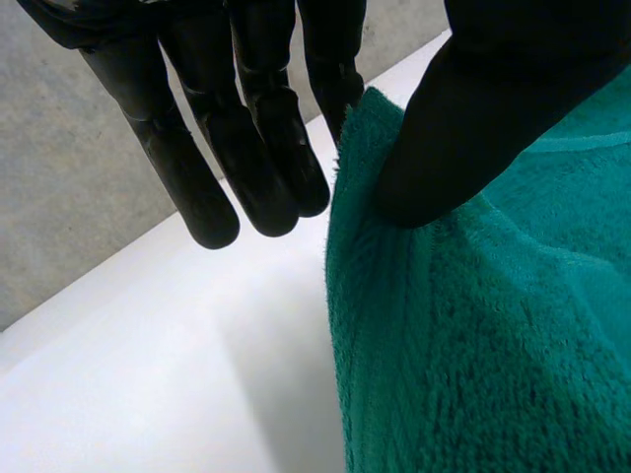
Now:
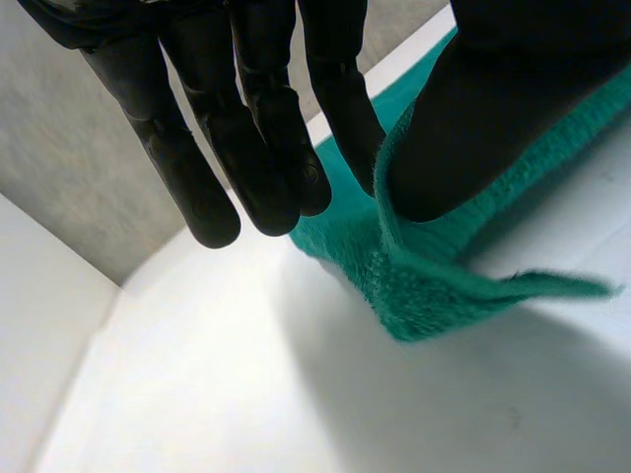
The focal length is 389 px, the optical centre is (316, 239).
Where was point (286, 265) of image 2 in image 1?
[167, 381]
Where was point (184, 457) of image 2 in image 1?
out of view
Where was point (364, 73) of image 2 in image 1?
hidden
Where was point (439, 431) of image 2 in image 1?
out of view
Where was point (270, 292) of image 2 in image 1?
[146, 414]
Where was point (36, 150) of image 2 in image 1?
out of view
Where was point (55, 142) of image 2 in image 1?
out of view
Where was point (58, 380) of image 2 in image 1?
out of view
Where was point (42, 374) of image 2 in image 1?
out of view
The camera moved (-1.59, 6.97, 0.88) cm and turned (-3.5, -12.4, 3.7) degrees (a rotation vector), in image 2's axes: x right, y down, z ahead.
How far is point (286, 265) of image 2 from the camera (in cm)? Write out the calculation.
In image 1: (167, 381)
Lens distortion: small
Without the rotation = (167, 381) rotated by (3.5, 12.4, -3.7) degrees = (267, 354)
Shift in y = 354 − 265 = 89 px
Pixels from centre = 354 − 239 = 115 px
Depth = (focal length × move down − pixels from centre × move ahead) / shift = (389 × 6.97 − 115 × 0.88) / 89 = (2711.33 − 101.2) / 89 = 2610.13 / 89 = 29.3 cm
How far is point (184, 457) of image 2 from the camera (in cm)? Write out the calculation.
In image 1: out of view, so can't triangulate
Estimated depth ≈ 20.6 cm
